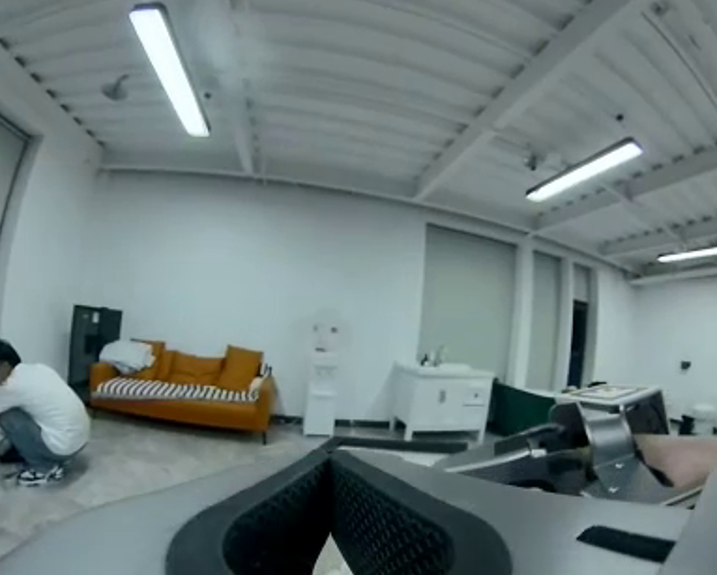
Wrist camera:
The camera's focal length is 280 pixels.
I want to know how far the spot at pixel column 248, row 105 is from the camera. Answer: 6.9 feet.
Depth estimate for the spot at pixel column 96, row 96, please. Answer: 5.4 feet.
Out of the spot at pixel column 474, row 118 and the spot at pixel column 131, row 332, which one is the farther away? Answer: The spot at pixel column 131, row 332.
Depth estimate for the spot at pixel column 248, row 351, please. Answer: 9.0 feet.
i need the depth for the spot at pixel column 173, row 257 Answer: 8.9 feet.
Between the spot at pixel column 248, row 351 and the spot at pixel column 248, row 105, how far is it? Answer: 7.6 feet.
Camera distance of the spot at pixel column 204, row 405? Answer: 6.7 feet.
